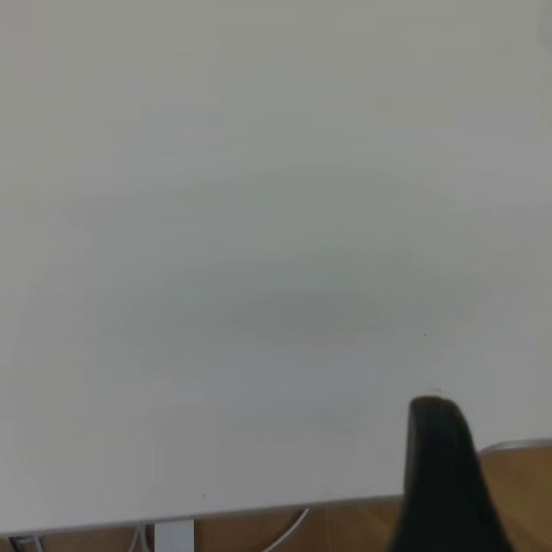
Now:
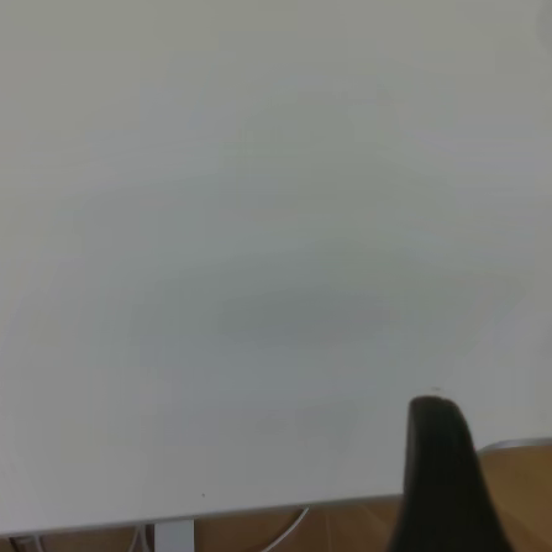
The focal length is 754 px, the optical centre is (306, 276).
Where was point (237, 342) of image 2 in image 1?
[238, 342]
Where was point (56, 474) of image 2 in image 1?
[56, 474]
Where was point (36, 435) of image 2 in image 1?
[36, 434]
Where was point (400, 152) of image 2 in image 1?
[401, 153]
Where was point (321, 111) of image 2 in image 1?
[322, 112]
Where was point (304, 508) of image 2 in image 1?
[304, 508]
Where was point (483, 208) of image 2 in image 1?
[484, 209]
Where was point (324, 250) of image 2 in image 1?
[324, 250]
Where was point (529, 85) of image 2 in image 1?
[530, 87]
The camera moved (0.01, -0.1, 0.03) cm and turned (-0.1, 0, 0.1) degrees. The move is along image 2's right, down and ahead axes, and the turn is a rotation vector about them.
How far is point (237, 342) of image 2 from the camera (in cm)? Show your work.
In image 1: (238, 342)
Lens distortion: small
Without the rotation = (238, 342) rotated by (0.1, 0, -0.1) degrees = (238, 341)
Shift in x = 238 - 237 = 1 px, too small to triangulate
Estimated depth ≈ 49.8 cm
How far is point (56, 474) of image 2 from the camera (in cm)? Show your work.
In image 1: (56, 474)
Lens distortion: small
Without the rotation = (56, 474) rotated by (0.1, 0, -0.1) degrees = (56, 473)
Shift in y = 473 - 474 = -1 px, too small to triangulate
Estimated depth ≈ 46.5 cm
